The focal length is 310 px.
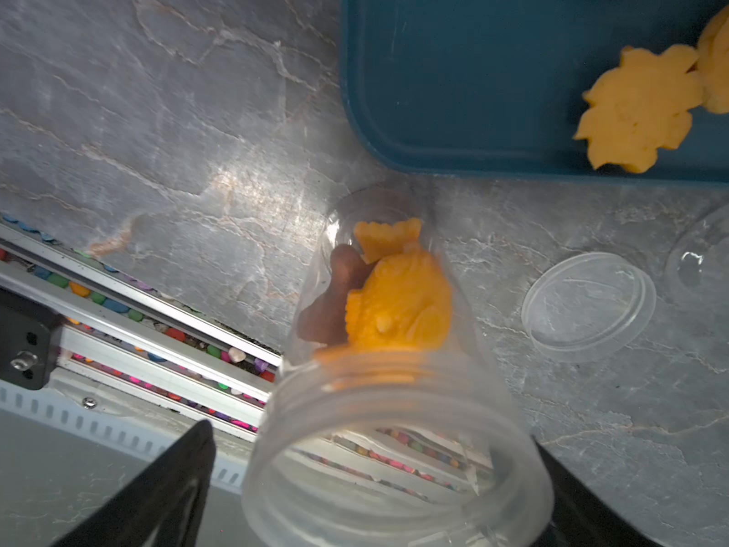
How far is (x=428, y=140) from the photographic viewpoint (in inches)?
5.61

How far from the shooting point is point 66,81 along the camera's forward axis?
0.132 meters

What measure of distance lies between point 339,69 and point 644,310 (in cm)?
21.5

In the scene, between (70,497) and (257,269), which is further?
(70,497)

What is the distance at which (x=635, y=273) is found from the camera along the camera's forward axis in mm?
177

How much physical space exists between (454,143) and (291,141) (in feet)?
0.253

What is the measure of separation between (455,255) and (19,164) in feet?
0.765

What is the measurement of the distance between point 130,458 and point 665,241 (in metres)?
0.412

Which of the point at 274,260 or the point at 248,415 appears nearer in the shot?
the point at 274,260

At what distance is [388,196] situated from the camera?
157 mm

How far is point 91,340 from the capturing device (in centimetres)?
20.5

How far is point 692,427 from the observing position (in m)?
0.243

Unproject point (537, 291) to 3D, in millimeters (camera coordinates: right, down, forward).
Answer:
(101, 10, 184)

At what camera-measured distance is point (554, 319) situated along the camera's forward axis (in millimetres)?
194

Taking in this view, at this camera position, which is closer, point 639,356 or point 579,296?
point 579,296

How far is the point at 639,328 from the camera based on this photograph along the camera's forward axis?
0.197m

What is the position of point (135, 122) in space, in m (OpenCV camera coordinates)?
(-0.110, -0.067, 0.140)
